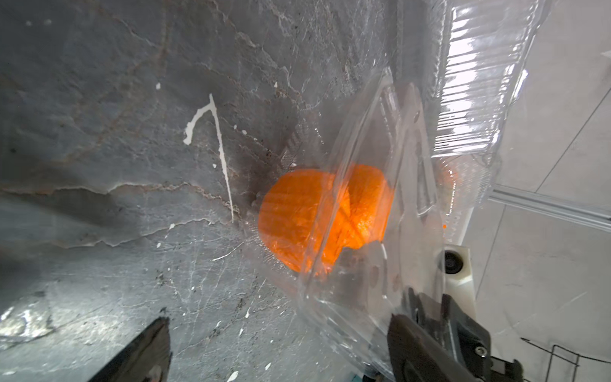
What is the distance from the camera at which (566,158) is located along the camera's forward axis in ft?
1.949

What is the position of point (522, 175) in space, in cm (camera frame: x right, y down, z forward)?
(54.3, -3.6, 70.4)

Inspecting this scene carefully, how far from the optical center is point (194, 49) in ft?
0.348

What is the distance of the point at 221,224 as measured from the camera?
0.145 metres

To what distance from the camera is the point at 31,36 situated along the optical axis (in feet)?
0.216

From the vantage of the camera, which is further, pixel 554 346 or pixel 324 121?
pixel 554 346

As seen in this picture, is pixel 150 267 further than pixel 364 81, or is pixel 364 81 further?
pixel 364 81

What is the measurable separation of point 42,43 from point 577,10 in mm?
556

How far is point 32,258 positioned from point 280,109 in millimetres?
132

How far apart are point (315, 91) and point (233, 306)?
0.502 feet

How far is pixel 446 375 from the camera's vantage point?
70mm

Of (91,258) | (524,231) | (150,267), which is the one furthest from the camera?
(524,231)

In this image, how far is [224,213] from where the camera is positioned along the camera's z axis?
0.145m

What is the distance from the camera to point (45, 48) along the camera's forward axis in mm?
69

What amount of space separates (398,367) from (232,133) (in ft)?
0.393

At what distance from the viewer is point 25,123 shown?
6.9 centimetres

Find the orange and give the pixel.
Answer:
(297, 216)

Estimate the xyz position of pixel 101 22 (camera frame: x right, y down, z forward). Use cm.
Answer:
(-6.8, -5.2, 7.8)

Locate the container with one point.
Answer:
(352, 319)
